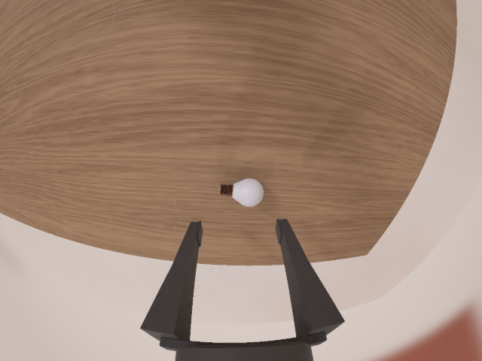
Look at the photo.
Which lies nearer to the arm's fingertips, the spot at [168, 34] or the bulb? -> the bulb
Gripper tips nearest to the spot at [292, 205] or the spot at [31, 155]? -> the spot at [292, 205]
